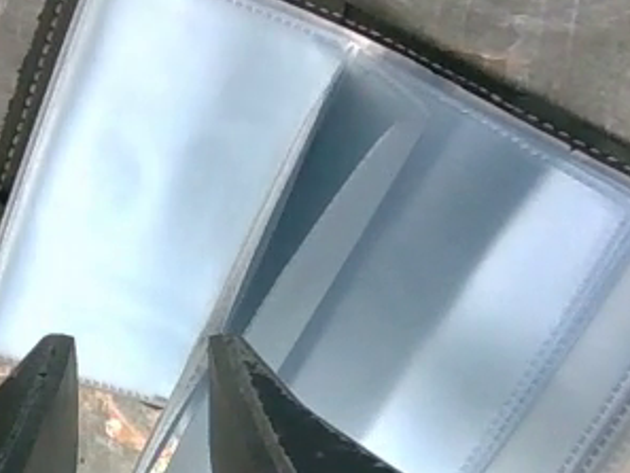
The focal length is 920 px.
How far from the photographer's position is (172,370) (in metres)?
0.199

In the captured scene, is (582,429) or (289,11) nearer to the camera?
(582,429)

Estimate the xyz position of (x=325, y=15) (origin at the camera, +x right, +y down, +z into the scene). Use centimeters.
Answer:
(0.1, -4.6, 19.4)

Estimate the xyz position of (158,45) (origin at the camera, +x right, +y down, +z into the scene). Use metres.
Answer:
(-0.033, -0.039, 0.187)

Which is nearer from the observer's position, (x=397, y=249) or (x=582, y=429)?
(x=582, y=429)

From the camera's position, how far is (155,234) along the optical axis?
0.636 feet

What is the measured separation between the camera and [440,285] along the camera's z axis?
0.595ft

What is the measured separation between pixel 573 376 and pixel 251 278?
67mm

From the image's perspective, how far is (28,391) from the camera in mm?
108

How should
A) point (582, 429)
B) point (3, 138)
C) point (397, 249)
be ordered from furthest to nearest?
point (3, 138) → point (397, 249) → point (582, 429)

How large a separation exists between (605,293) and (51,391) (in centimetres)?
9.7

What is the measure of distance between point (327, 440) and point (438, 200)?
92 millimetres

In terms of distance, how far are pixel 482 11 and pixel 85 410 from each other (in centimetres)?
14.8

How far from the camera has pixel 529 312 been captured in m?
0.171

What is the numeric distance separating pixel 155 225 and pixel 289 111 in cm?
3.7

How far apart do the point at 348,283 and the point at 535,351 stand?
0.137 feet

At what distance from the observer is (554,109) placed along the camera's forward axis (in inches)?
6.75

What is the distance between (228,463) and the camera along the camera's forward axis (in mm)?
112

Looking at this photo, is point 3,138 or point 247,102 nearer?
point 247,102

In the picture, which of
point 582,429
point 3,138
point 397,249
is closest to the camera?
point 582,429

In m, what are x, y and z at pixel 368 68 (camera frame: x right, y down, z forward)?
(0.010, -0.034, 0.191)

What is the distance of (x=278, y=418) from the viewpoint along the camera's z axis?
10.4 centimetres

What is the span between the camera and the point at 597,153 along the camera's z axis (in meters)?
0.166
